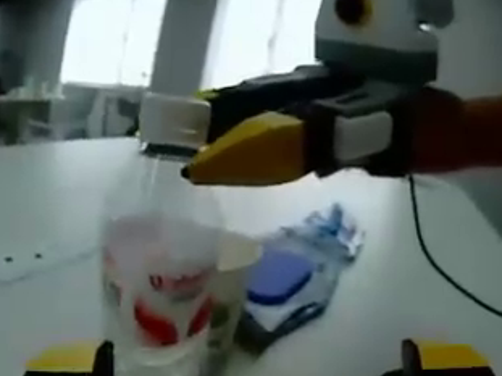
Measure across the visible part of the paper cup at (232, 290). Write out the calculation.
Actual size: about 8.8 cm
Edge pixels: (220, 352), (243, 236)
Apparent size = sqrt((243 - 220)^2 + (352 - 236)^2) = 118 px
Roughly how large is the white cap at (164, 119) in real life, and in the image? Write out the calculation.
Actual size: about 3.0 cm
Edge pixels: (139, 116), (208, 125)
Apparent size = sqrt((208 - 139)^2 + (125 - 116)^2) = 70 px
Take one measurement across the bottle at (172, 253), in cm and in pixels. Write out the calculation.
Actual size: about 5.3 cm
Edge pixels: (102, 245), (216, 258)
Apparent size = sqrt((216 - 102)^2 + (258 - 245)^2) = 115 px
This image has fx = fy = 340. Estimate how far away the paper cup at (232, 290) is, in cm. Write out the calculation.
Distance from the camera = focal length * actual size / apparent size = 340 * 8.8 / 118 = 25.4 cm
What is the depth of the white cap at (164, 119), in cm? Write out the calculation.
Distance from the camera = focal length * actual size / apparent size = 340 * 3.0 / 70 = 14.6 cm
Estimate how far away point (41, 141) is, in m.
2.273
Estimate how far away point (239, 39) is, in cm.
261.6
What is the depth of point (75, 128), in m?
2.554
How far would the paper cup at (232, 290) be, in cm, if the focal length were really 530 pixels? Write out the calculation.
Distance from the camera = focal length * actual size / apparent size = 530 * 8.8 / 118 = 39.5 cm
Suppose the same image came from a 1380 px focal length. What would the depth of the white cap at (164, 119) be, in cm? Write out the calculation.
Distance from the camera = focal length * actual size / apparent size = 1380 * 3.0 / 70 = 59.1 cm
